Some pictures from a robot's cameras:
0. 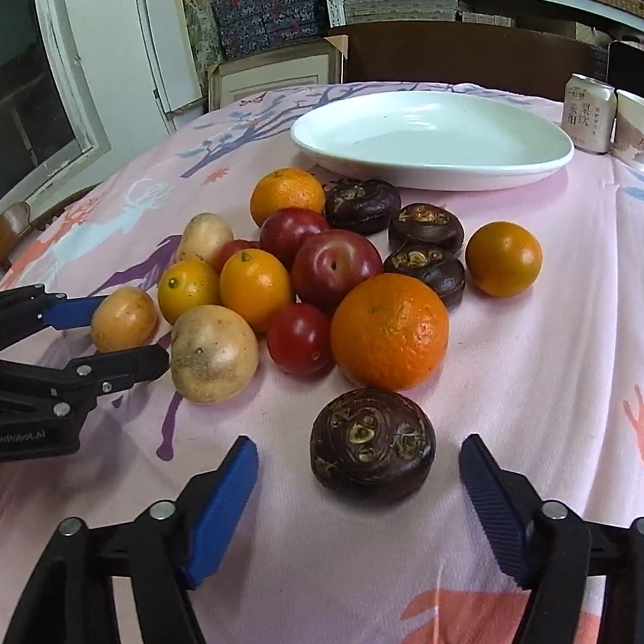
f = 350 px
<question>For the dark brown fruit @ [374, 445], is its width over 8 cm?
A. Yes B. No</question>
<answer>B</answer>
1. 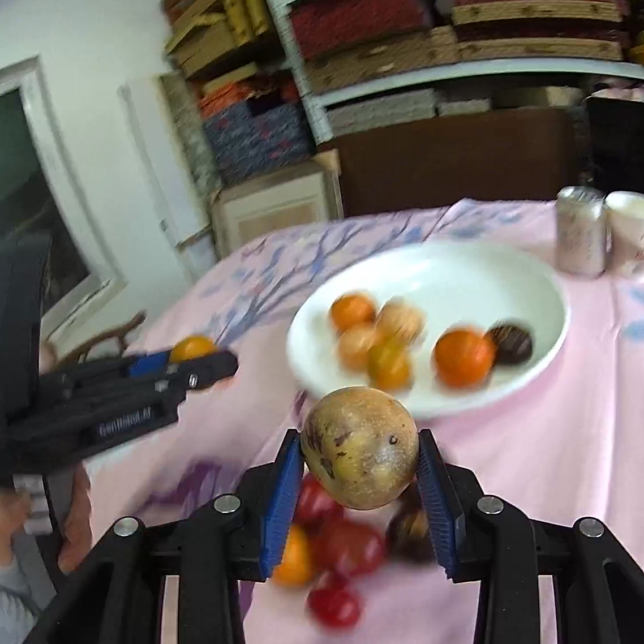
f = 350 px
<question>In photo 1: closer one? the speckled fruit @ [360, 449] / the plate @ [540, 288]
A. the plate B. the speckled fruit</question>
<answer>B</answer>
